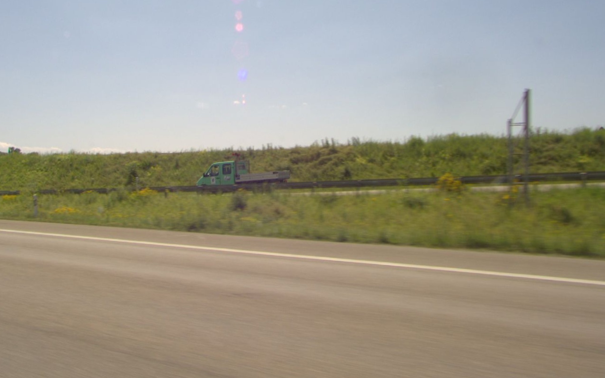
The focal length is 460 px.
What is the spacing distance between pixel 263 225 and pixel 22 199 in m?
15.9

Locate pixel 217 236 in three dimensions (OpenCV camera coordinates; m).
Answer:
(-2.51, 1.34, 13.48)

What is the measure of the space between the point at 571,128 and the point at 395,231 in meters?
23.3

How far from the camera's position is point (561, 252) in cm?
1103

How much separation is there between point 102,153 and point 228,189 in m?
28.9

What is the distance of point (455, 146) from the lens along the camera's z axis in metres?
33.1

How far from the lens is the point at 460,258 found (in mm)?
10123

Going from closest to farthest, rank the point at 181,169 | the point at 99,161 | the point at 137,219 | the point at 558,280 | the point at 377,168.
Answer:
1. the point at 558,280
2. the point at 137,219
3. the point at 377,168
4. the point at 181,169
5. the point at 99,161

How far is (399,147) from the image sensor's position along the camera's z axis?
3471 cm

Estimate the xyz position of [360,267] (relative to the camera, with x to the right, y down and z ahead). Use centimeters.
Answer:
(104, 139, 876)

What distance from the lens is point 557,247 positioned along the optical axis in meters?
11.1

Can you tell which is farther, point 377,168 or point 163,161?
point 163,161

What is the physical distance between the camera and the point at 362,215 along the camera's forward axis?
17.5 m

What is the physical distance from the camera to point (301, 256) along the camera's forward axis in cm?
990

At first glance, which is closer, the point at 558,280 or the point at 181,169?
the point at 558,280

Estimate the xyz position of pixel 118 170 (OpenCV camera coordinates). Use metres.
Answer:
(-17.31, -1.67, 41.87)

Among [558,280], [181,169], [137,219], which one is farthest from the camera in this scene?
[181,169]

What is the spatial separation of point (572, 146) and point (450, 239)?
22.5 metres

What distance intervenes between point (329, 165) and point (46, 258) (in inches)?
1063

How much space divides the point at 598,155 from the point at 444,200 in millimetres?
16580

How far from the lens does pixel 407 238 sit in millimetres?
12357

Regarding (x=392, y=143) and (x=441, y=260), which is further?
(x=392, y=143)

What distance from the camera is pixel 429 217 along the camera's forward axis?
54.5 ft
